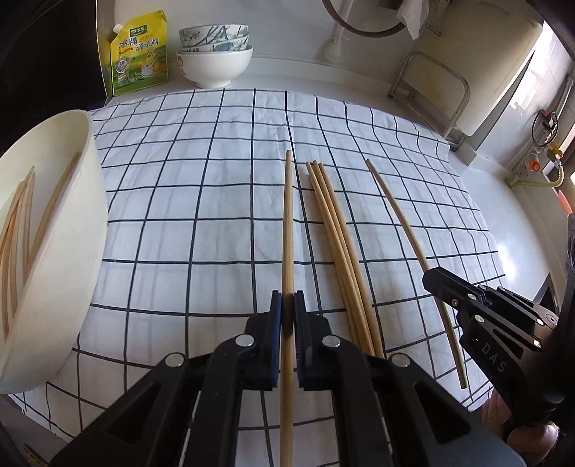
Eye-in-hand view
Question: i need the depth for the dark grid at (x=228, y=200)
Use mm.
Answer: ~191 millimetres

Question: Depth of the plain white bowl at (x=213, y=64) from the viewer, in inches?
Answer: ~10.5 inches

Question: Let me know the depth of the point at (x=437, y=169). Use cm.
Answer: ~30.8 centimetres

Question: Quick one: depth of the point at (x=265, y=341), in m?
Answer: ~0.077 metres

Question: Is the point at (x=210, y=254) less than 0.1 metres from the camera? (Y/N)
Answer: N

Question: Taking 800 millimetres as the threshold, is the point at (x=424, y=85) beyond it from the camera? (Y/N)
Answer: N

